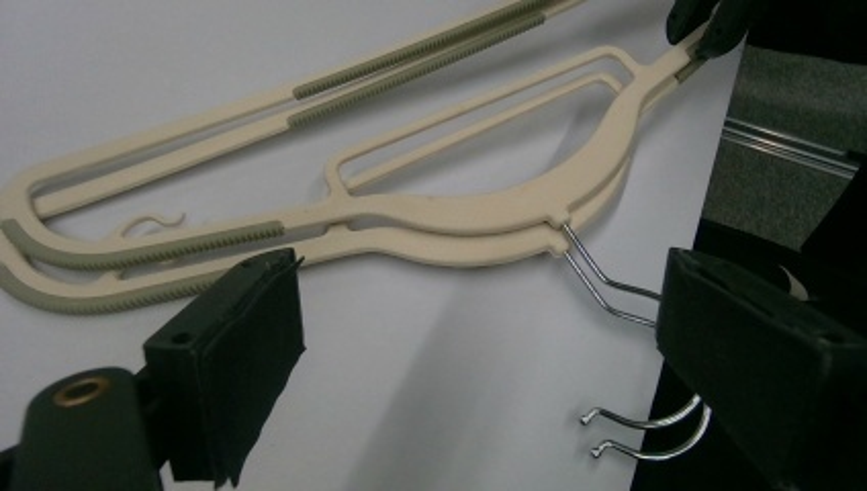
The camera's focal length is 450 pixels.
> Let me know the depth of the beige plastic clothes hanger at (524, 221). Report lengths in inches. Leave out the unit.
7
